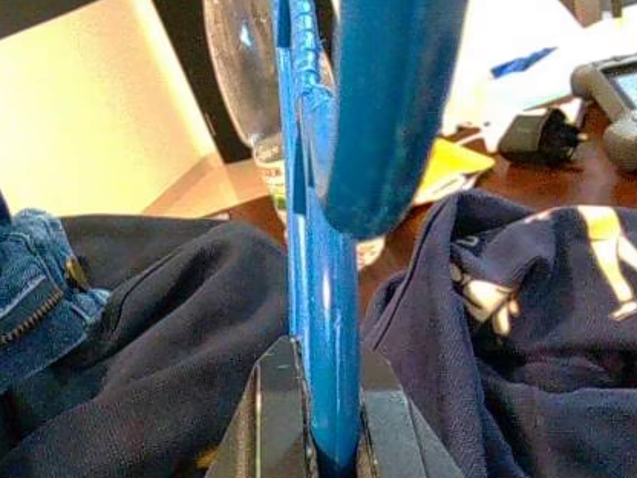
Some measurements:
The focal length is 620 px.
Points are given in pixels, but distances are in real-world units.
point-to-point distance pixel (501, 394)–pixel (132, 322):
5.3 inches
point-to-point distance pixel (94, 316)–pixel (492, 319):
6.1 inches
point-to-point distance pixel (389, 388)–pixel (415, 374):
5.4 inches
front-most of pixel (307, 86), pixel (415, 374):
pixel (307, 86)
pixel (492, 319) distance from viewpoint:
9.8 inches
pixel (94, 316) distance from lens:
9.5 inches
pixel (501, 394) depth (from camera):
8.3 inches
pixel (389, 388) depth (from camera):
3.4 inches
